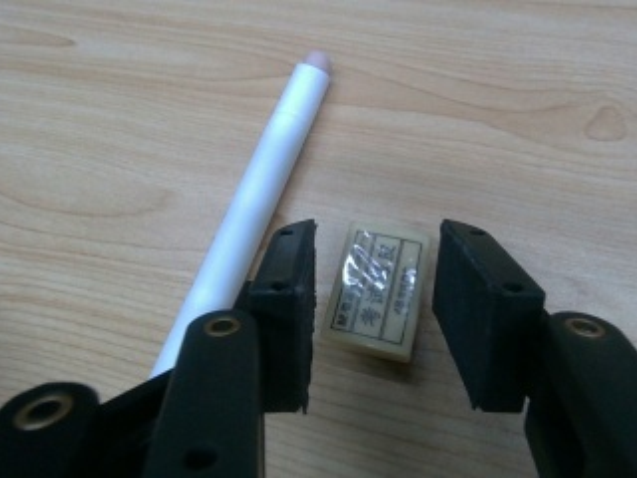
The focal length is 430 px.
- For a vector drawn from the small eraser near (373, 301) to the white pen near (223, 269) in image coordinates, does its horizontal component point left or right?
- left
- Is it true or false that the white pen near (223, 269) lies on the side of the small eraser near (373, 301) opposite the right?
- true
